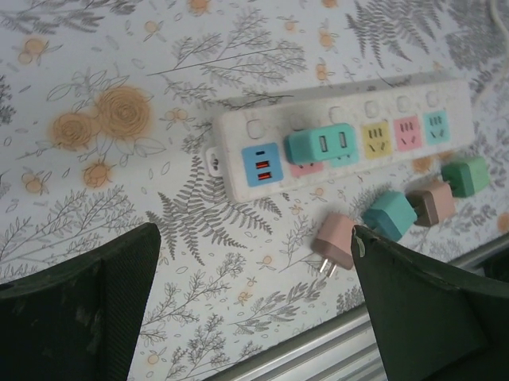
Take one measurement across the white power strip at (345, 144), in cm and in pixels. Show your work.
Physical size ≈ 7.4 cm
Opposite edges: (338, 97), (350, 174)
Size in the image = √((350 − 338)² + (174 − 97)²) = 78 px
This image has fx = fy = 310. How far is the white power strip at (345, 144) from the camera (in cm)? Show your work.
Depth = focal length × physical size ÷ size in the image = 310 × 7.4 ÷ 78 = 29.4 cm
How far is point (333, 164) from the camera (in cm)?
29.6
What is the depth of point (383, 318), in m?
0.110
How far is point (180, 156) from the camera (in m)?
0.277
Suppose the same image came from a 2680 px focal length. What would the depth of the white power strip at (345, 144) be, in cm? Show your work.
Depth = focal length × physical size ÷ size in the image = 2680 × 7.4 ÷ 78 = 254.3 cm
